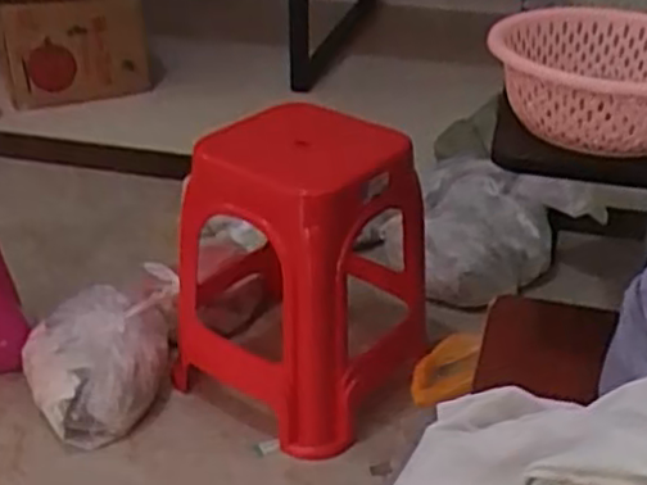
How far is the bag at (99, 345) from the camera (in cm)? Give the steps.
Edges: (99, 284), (99, 447)
Actual size ≈ 29.5 cm
Size in pixels = 447 - 284 = 163 px
Focal length ≈ 860 px
Depth = focal length × actual size / size in pixels = 860 × 29.5 / 163 = 155.6 cm
